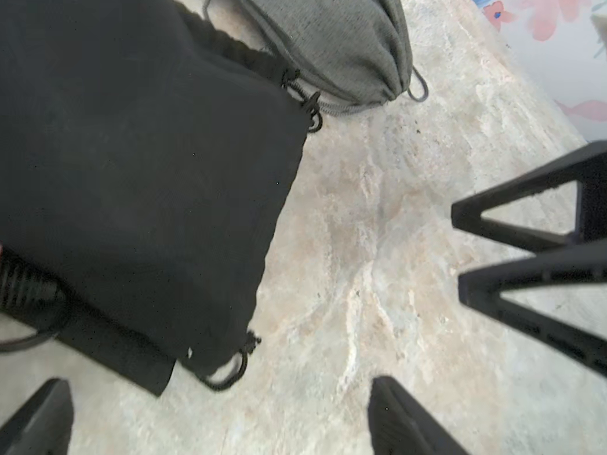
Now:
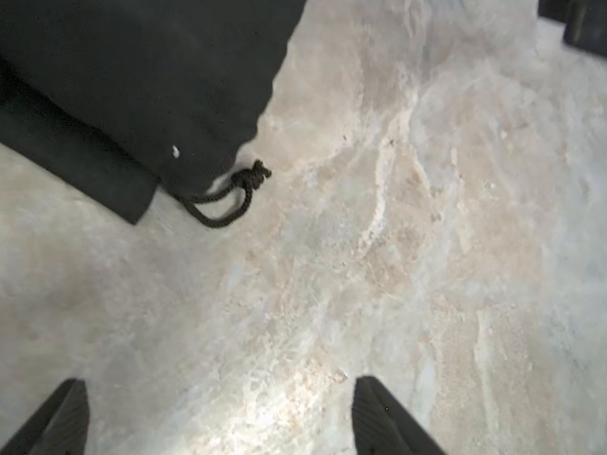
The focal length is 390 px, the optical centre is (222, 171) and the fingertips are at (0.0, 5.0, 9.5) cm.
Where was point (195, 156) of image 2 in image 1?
[203, 349]
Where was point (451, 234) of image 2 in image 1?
[414, 369]
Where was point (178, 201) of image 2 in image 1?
[190, 372]
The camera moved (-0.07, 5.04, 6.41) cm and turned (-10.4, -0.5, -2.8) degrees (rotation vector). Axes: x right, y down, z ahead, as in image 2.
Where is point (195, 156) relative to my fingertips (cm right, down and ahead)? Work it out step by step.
In image 1: (203, 349)
Lens distortion: small, but non-square pixels can throw off triangulation
Estimated depth: about 13.9 cm
Right of the camera = (x - centre x) * depth / focal length = (195 - 222) * 13.9 / 390 = -1.0 cm
Down from the camera = (y - centre y) * depth / focal length = (156 - 171) * 13.9 / 390 = -0.5 cm
From the fingertips = (right, down, depth) - fingertips = (-1.0, -0.5, 13.9) - (0.0, 5.0, 9.5) = (-1.0, -5.5, 4.4) cm
Between the fingers? no
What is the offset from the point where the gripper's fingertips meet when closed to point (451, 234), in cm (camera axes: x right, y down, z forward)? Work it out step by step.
In image 1: (414, 369)
Lens distortion: small, but non-square pixels can throw off triangulation
Estimated depth: about 22.2 cm
Right of the camera: about 13.1 cm
Down from the camera: about 3.3 cm
From the fingertips = (right, down, depth) - fingertips = (13.1, 3.3, 22.2) - (0.0, 5.0, 9.5) = (13.1, -1.7, 12.7) cm
Between the fingers? no
